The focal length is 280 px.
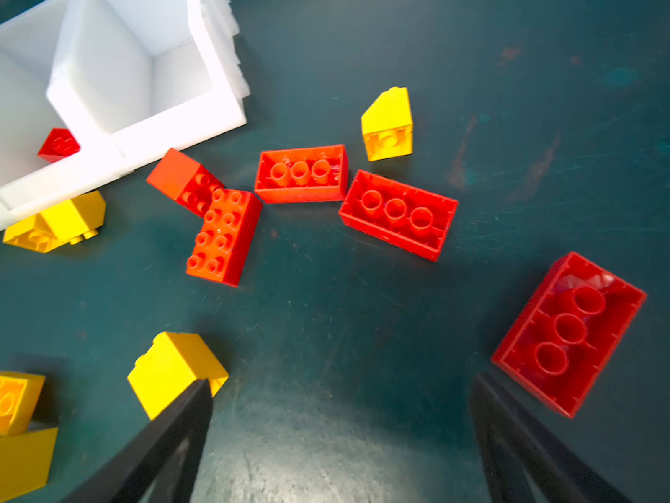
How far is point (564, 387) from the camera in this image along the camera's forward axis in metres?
0.133

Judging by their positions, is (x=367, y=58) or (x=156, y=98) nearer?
(x=367, y=58)

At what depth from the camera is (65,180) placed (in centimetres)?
23.2

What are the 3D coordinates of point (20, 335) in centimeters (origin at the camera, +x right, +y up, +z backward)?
(-26.9, -6.7, -24.0)

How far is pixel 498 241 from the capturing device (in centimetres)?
17.5

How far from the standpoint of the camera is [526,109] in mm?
194

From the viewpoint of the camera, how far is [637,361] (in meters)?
0.145

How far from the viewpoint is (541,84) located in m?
0.196

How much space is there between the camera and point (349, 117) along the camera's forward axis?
0.228 metres

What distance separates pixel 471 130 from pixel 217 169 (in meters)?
0.207

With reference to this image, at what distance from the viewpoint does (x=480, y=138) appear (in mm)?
196

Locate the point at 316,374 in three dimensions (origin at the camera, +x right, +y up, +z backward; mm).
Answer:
(-12, -70, -177)

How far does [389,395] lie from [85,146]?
0.284 metres

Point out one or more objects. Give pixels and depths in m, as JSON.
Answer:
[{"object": "yellow square brick", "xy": [175, 371], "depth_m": 0.166}, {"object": "yellow sloped brick", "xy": [387, 125], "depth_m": 0.179}, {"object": "lone red brick", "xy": [567, 333], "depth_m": 0.140}]

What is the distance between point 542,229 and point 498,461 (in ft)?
0.440

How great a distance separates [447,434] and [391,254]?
3.79 inches

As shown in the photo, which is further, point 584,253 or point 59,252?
point 59,252

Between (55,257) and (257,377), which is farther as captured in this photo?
(55,257)
